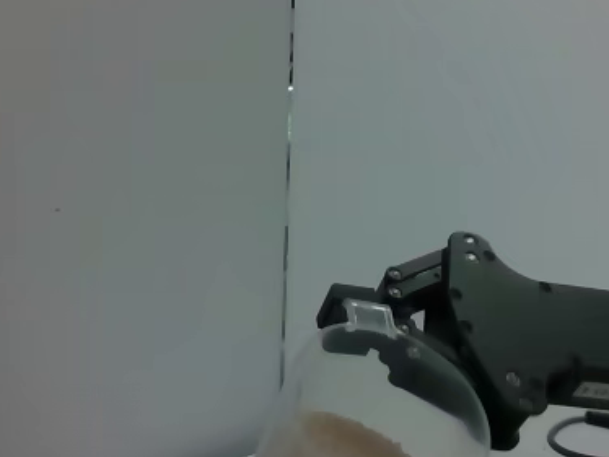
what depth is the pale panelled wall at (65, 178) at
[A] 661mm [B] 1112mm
[A] 661mm
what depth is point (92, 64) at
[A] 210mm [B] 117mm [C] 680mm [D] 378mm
[C] 680mm
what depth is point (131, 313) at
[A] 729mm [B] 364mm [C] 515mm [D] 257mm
[A] 729mm
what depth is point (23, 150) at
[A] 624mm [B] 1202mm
[A] 624mm
